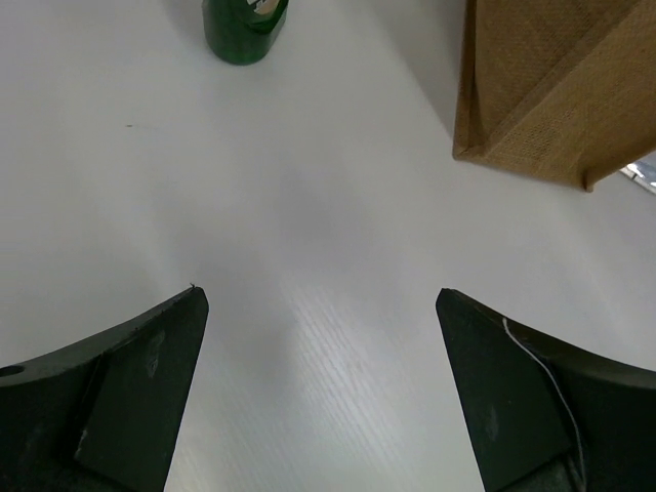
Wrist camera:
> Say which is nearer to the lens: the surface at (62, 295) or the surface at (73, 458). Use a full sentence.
Of the surface at (62, 295) and the surface at (73, 458), the one in front from the camera's view is the surface at (73, 458).
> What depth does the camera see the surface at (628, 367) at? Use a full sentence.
From the lens, the surface at (628, 367) is about 7.9 cm away.
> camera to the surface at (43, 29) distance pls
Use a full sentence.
The z-distance from the camera to the surface at (43, 29) is 29.1 cm.
